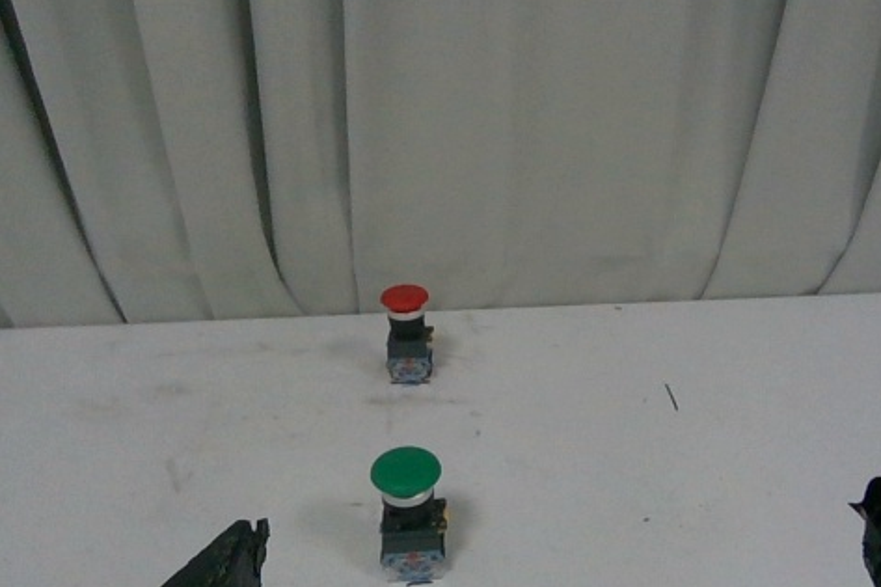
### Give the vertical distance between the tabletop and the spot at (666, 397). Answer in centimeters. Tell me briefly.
It's 0.0 cm up.

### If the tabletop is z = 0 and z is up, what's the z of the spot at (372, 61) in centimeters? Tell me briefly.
It's 23.5 cm up.

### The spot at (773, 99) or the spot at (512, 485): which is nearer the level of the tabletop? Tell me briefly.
It's the spot at (512, 485).

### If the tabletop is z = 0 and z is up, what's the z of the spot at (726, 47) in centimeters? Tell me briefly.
It's 23.6 cm up.

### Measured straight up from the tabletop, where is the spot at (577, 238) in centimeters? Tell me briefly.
It's 7.5 cm up.

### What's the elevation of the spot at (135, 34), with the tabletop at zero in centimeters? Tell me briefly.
It's 26.0 cm up.

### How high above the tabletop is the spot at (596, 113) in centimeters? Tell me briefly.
Its height is 18.9 cm.

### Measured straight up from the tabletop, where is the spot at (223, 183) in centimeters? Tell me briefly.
It's 14.4 cm up.

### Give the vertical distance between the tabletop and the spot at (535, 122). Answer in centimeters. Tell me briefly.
Its height is 18.3 cm.

